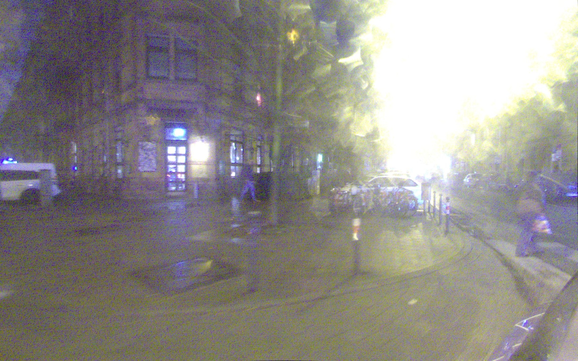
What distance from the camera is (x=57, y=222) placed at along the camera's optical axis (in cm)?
839

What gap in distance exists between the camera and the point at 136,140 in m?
14.3

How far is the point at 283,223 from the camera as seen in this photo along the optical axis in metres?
8.34

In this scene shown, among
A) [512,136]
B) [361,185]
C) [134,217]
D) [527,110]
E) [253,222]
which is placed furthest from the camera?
[512,136]

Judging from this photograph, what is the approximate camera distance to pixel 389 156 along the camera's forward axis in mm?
76470

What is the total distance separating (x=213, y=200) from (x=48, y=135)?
1150 inches

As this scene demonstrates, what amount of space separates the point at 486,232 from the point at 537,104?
84.2 feet

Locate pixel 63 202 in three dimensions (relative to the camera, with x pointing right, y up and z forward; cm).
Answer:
(-970, -108, 1308)

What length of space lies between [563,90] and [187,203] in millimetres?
27045

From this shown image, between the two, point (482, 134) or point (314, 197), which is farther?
point (482, 134)

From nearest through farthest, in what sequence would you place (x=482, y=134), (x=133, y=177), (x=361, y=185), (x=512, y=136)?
1. (x=361, y=185)
2. (x=133, y=177)
3. (x=512, y=136)
4. (x=482, y=134)

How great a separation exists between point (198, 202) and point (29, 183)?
288 inches

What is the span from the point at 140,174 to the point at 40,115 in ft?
104

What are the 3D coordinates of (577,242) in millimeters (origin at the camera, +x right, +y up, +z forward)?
(6562, -1405, 6715)

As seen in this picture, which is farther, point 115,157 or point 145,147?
point 115,157

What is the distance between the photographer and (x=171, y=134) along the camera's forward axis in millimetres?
14829

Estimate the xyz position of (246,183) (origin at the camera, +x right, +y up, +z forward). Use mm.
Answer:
(-1642, -268, 12735)

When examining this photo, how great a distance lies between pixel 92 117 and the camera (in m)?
19.2

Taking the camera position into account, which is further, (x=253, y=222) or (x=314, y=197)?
(x=314, y=197)

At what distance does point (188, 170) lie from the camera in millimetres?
14732

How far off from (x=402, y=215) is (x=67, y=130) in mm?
23779

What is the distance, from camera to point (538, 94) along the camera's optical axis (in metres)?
25.7

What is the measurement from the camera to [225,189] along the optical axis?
15.8 m
